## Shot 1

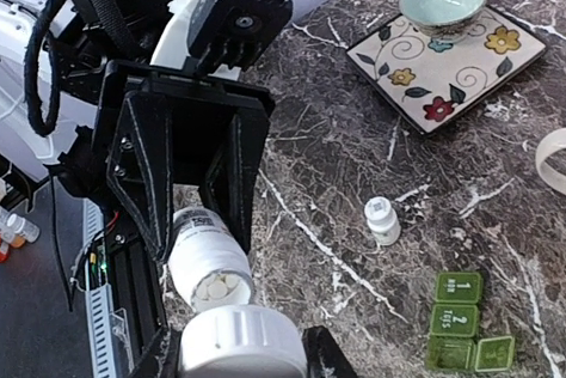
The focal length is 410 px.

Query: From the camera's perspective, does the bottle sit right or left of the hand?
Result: Right.
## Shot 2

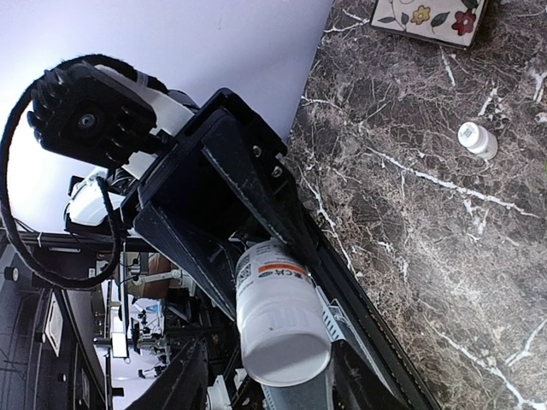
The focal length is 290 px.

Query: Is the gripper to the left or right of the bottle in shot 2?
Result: Left.
